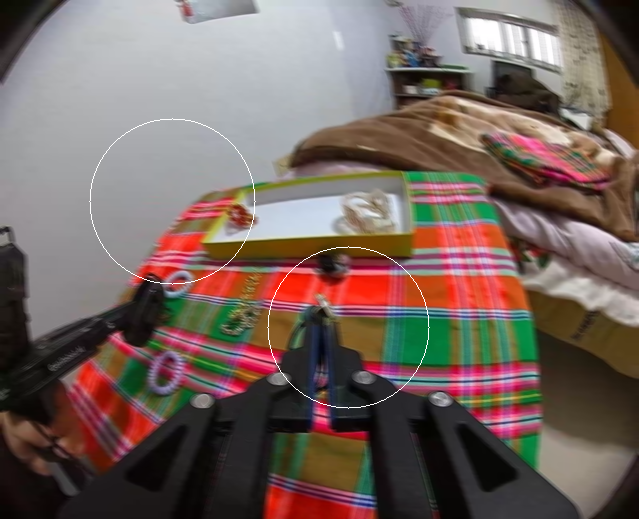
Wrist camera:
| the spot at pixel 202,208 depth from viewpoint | 0.479 metres |
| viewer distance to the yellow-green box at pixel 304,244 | 0.271 metres |
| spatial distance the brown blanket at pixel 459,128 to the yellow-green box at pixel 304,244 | 0.702 metres |
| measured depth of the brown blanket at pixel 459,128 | 0.590 metres |
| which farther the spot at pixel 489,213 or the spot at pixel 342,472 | the spot at pixel 489,213 |
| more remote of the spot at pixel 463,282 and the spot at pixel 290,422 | the spot at pixel 463,282 |
